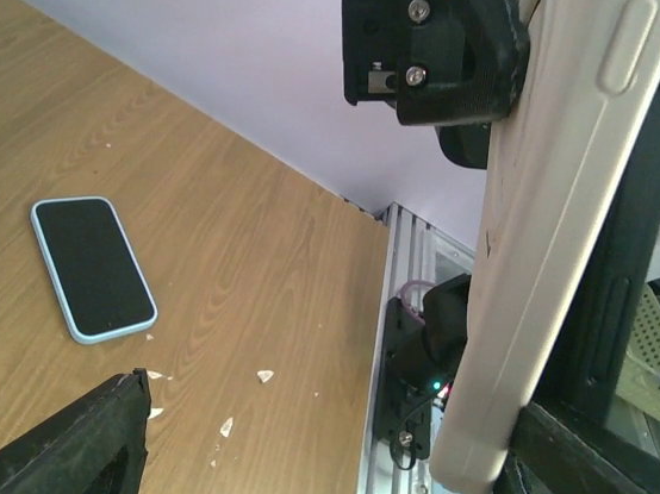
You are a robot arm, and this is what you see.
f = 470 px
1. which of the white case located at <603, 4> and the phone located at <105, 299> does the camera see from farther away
the phone
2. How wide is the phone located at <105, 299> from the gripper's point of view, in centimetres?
7.6 cm
